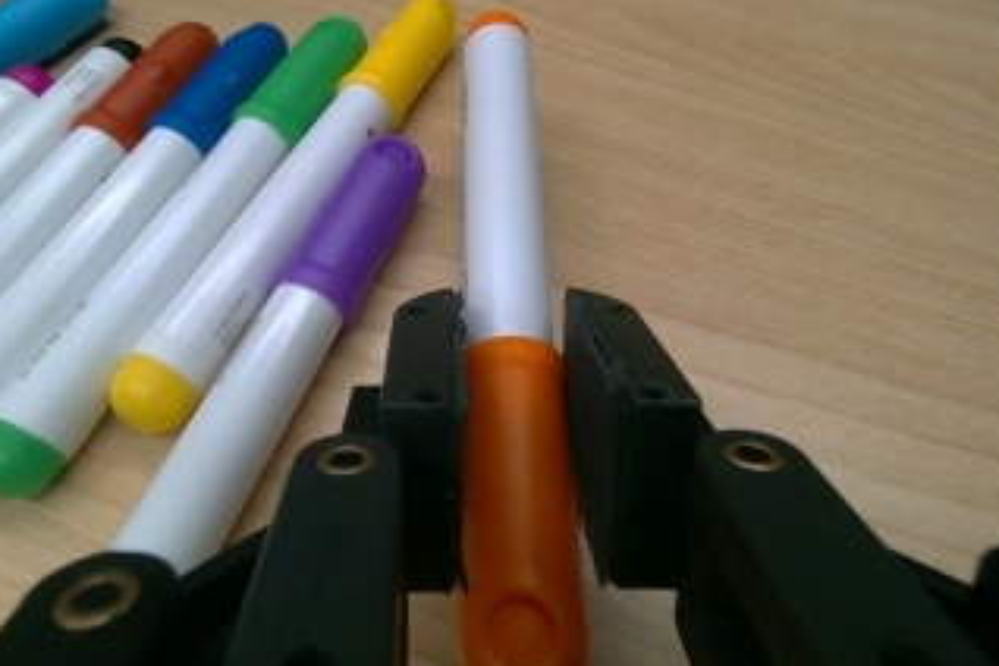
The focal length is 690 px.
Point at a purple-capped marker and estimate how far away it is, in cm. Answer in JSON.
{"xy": [190, 507], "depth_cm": 10.8}
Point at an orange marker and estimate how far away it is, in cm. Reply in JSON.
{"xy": [523, 604], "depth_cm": 7.3}
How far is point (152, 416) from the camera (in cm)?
12.2
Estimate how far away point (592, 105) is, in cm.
18.1
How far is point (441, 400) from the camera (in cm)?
6.9
